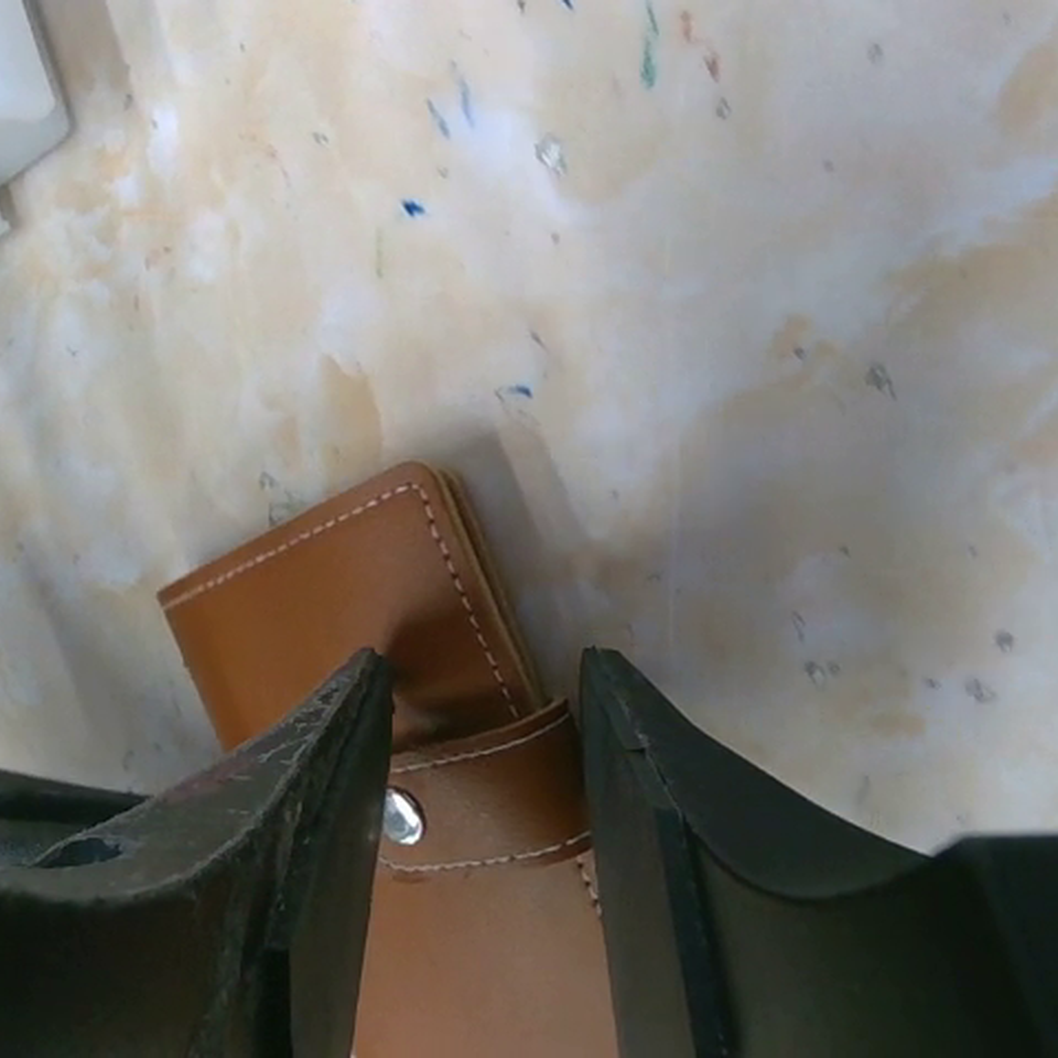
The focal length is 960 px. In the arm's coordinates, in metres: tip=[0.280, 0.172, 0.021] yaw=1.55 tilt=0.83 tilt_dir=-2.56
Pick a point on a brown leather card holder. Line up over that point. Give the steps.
Brown leather card holder: at (362, 574)
Where the gripper would land: (493, 665)
Gap right in the image ~ -0.023 m
Gap up in the image ~ 0.013 m
Image right, in the arm's axes = (cos(yaw), sin(yaw)) = (cos(1.55), sin(1.55)) = (0.021, 1.000)
Image up, in the arm's axes = (-sin(yaw), cos(yaw)) = (-1.000, 0.021)
Move = gap right * image right + gap up * image up = -0.023 * (0.021, 1.000) + 0.013 * (-1.000, 0.021) = (-0.013, -0.023) m
Target = tip + move = (0.280, 0.172) + (-0.013, -0.023) = (0.267, 0.149) m
Distance to move = sqrt((-0.013)**2 + (-0.023)**2) = 0.026 m
Lined up to begin with (within 0.02 m)? 0.026 >= 0.02, so no
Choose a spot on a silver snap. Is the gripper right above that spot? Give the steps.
Silver snap: at (408, 816)
Where the gripper would land: (493, 665)
Gap right in the image ~ -0.010 m
Gap up in the image ~ -0.025 m
Image right, in the arm's axes = (cos(yaw), sin(yaw)) = (cos(1.55), sin(1.55)) = (0.021, 1.000)
Image up, in the arm's axes = (-sin(yaw), cos(yaw)) = (-1.000, 0.021)
Move = gap right * image right + gap up * image up = -0.010 * (0.021, 1.000) + (-0.025) * (-1.000, 0.021) = (0.025, -0.011) m
Target = tip + move = (0.280, 0.172) + (0.025, -0.011) = (0.305, 0.161) m
Distance to move = sqrt(0.025**2 + (-0.011)**2) = 0.027 m
Lined up (within 0.02 m)? 0.027 >= 0.02, so no
